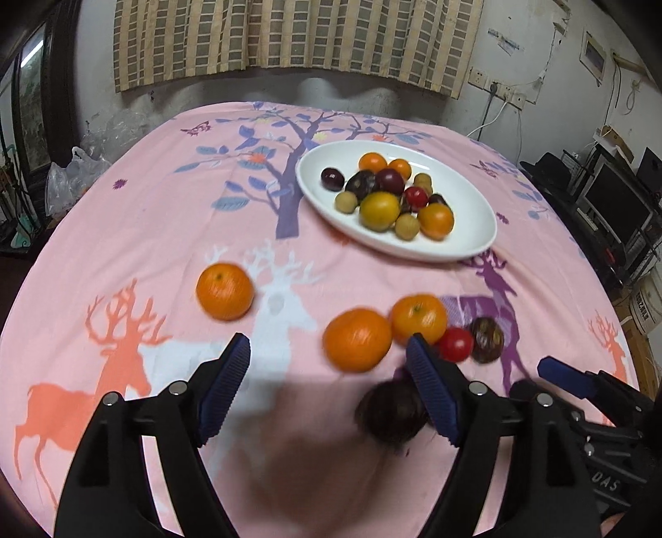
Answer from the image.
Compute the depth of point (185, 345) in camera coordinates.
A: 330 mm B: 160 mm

B: 160 mm

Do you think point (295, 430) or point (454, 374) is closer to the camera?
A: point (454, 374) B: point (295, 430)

A: point (454, 374)

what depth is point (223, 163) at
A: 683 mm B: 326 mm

B: 326 mm

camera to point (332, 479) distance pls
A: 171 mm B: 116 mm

B: 116 mm

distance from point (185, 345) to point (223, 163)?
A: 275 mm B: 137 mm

A: 275 mm

